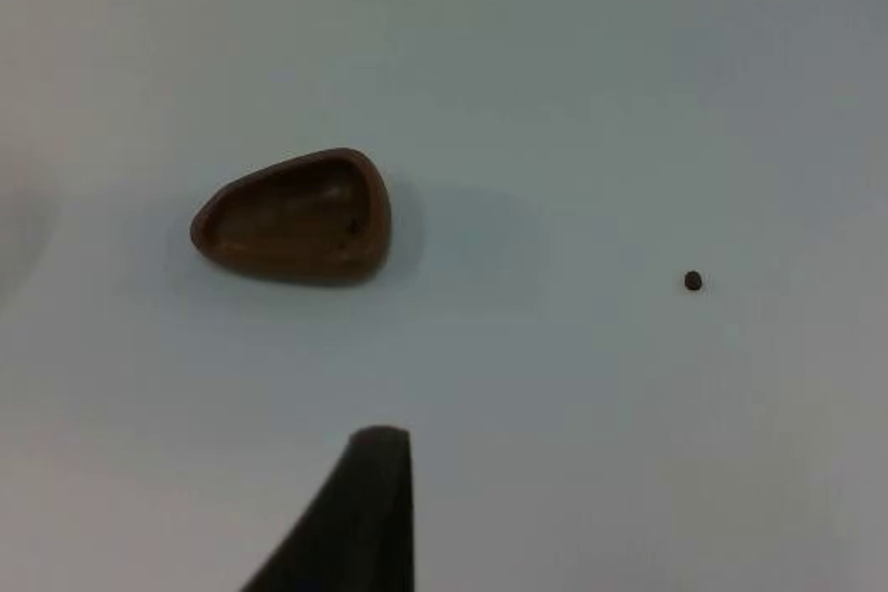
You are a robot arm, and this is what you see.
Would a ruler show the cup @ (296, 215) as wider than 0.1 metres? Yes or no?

no

